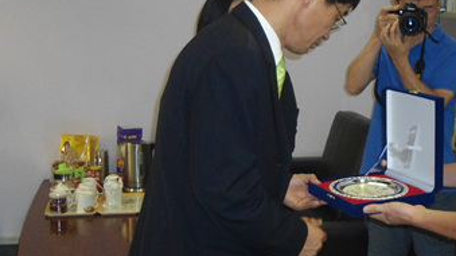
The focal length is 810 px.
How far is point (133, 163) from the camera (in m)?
4.375
